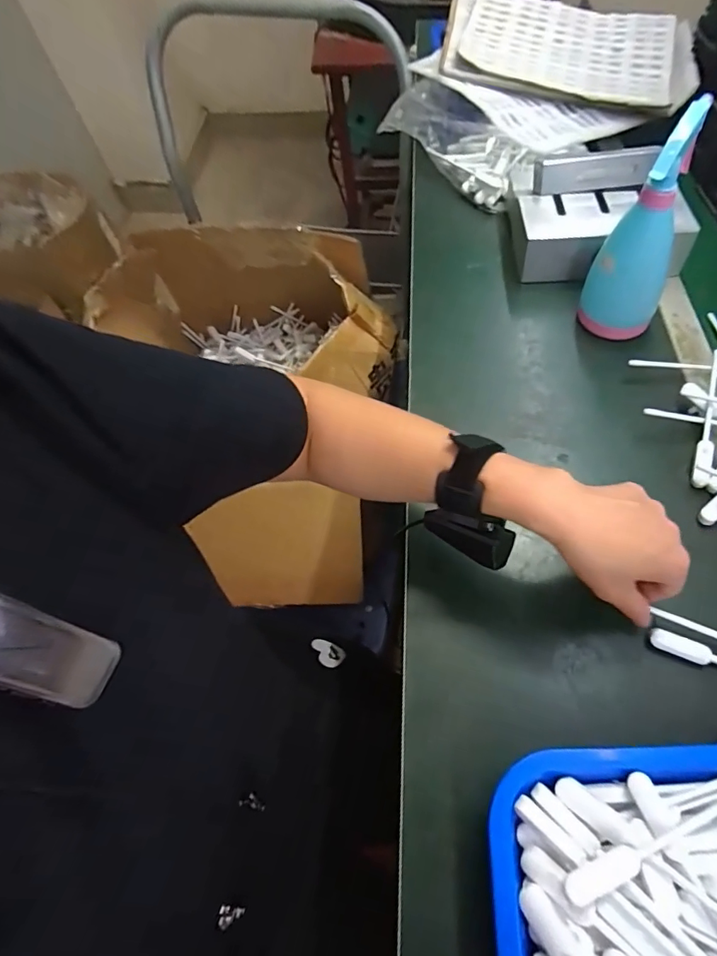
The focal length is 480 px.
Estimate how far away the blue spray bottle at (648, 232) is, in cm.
48.8
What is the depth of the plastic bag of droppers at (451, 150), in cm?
71.5
